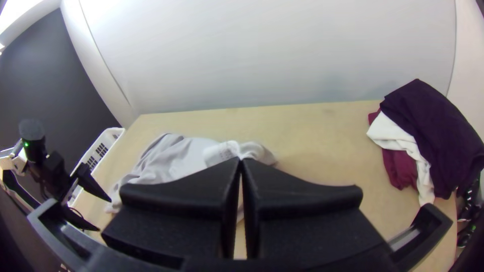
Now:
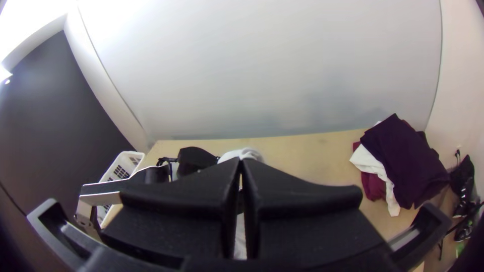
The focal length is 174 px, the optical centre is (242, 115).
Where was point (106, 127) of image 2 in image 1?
[96, 106]
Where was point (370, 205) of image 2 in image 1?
[396, 195]
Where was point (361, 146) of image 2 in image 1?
[381, 114]
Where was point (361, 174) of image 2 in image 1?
[383, 151]
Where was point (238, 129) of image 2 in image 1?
[229, 101]
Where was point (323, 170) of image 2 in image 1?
[332, 146]
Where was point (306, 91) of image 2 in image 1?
[309, 53]
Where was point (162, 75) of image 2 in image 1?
[148, 41]
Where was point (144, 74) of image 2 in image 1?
[131, 42]
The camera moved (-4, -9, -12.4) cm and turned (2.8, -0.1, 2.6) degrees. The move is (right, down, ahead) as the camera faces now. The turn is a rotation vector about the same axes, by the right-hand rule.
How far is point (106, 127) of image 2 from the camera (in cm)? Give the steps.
Match in image 1: (96, 106)
Lens distortion: too large to triangulate
Depth ≈ 136.9 cm
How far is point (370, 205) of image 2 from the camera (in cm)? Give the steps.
Match in image 1: (396, 195)
Lens distortion: too large to triangulate
Depth ≈ 31.1 cm
